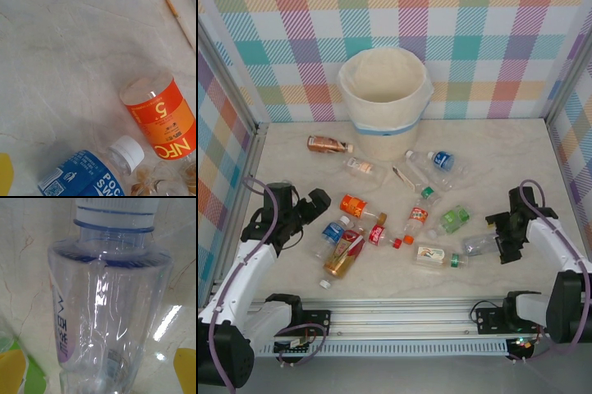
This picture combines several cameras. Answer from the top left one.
Need the left-right offset of the orange bottle at <167, 125> wrt the fingertips.
A) left: 4.4 centimetres
B) right: 4.4 centimetres
Answer: B
From the camera, how far is the orange bottle at <167, 125>?
A) 21.5 centimetres
B) 75.3 centimetres
C) 40.2 centimetres
D) 141.1 centimetres
Answer: A
